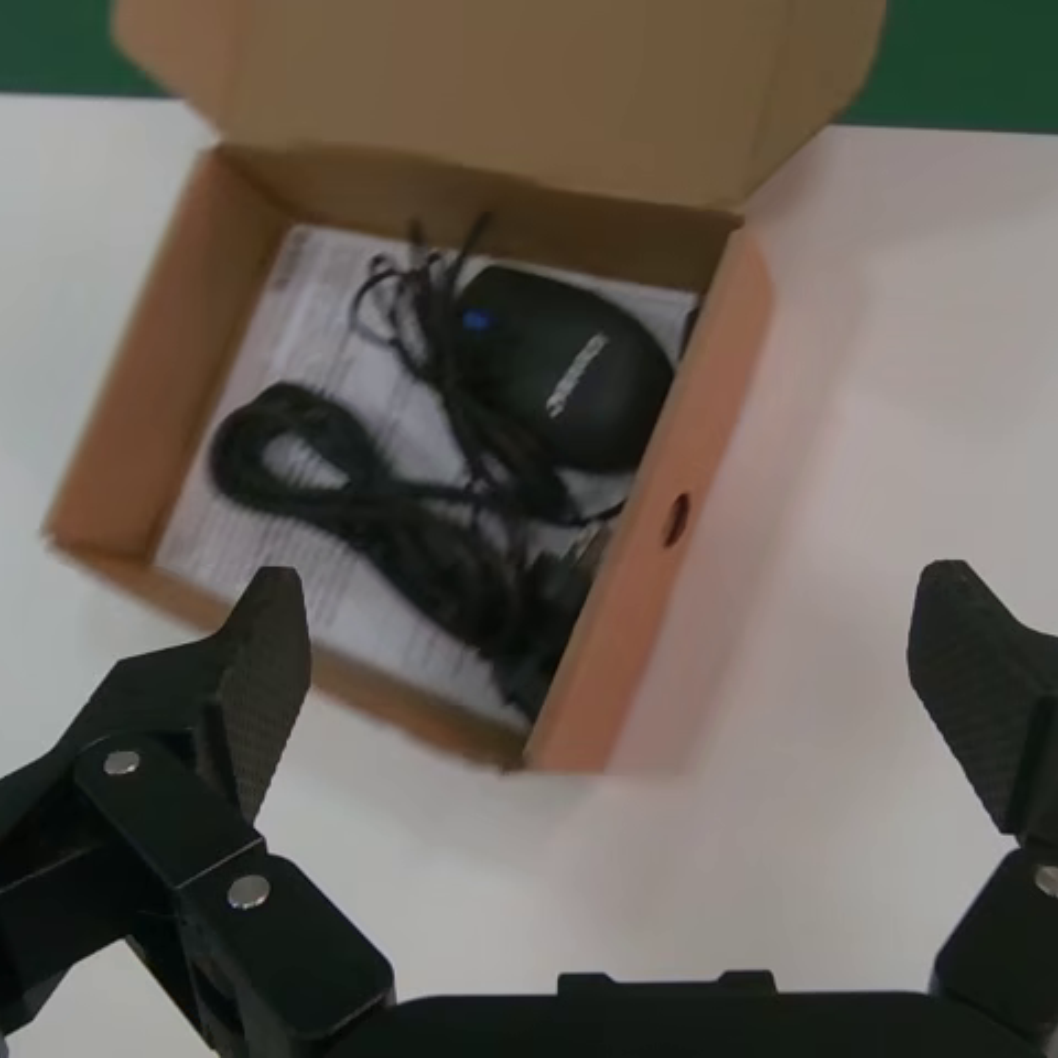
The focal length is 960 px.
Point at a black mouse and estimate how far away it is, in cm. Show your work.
Position in the image: (567, 362)
Edge pixels: (527, 432), (585, 292)
Size in the image = sqrt((585 - 527)^2 + (432 - 292)^2) = 152 px
True size ≈ 5.6 cm
Depth = focal length * true size / size in the image = 960 * 5.6 / 152 = 35.4 cm
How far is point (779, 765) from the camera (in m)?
0.32
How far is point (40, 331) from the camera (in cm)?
50.8
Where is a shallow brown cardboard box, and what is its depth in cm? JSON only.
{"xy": [594, 120], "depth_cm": 32.3}
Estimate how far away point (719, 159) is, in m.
0.30
